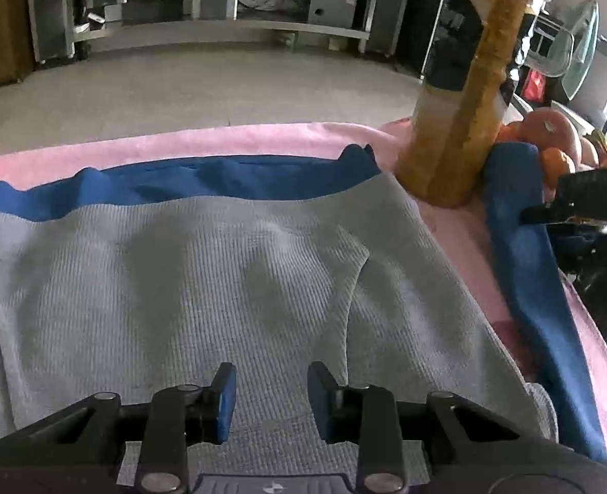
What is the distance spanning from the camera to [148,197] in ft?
0.966

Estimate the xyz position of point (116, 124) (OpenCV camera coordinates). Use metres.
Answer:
(-0.648, -0.447, 1.183)

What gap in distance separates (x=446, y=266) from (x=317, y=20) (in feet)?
6.756

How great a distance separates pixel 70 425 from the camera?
0.070m

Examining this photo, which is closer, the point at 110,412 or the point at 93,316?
the point at 110,412

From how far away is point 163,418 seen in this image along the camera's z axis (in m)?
0.077

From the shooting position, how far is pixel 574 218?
260 millimetres

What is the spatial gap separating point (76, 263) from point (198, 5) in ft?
6.306

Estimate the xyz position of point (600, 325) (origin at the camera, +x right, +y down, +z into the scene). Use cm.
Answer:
(30.2, 6.9, 29.2)

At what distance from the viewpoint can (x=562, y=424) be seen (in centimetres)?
19.1

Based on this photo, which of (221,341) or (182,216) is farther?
(182,216)

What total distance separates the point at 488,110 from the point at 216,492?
0.350m

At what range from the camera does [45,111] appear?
1229 millimetres

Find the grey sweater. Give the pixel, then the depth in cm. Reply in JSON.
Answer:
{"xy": [190, 289], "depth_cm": 23.2}

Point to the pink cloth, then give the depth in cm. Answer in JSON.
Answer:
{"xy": [179, 140], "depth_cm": 37.5}

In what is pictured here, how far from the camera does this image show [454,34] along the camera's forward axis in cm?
27.2

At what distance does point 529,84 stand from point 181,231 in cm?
267.4

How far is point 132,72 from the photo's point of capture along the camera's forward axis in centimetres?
154.0

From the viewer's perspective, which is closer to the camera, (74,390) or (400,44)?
(74,390)
